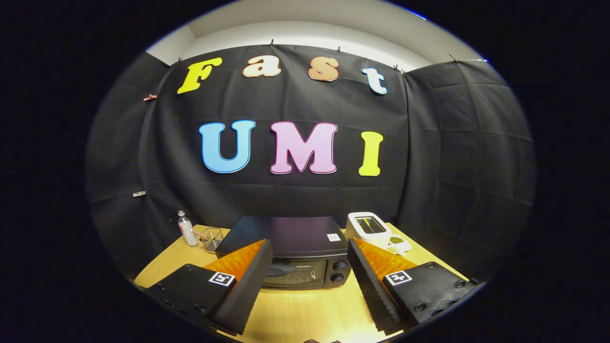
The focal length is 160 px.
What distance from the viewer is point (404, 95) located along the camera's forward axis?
91.4cm

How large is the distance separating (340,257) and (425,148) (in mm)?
1036

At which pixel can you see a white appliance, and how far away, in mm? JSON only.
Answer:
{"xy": [369, 227], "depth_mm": 483}

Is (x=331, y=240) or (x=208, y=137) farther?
(x=208, y=137)

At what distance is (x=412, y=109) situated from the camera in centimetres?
90.4

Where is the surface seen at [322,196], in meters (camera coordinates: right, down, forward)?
(0.072, 0.116, 0.861)

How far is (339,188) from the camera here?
34.60 inches

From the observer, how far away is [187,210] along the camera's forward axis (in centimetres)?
68.1

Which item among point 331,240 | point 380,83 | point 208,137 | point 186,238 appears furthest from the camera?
point 380,83

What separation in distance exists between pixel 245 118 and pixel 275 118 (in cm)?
16.3

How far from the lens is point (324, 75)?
0.778 metres

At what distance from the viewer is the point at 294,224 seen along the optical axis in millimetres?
451

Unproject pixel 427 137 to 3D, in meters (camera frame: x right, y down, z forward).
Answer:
(0.840, -0.326, 0.838)

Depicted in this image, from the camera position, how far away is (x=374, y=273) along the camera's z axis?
75 mm

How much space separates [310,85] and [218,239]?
3.421ft

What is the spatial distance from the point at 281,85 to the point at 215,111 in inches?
15.96

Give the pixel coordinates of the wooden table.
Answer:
(295, 315)

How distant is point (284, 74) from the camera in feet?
2.369
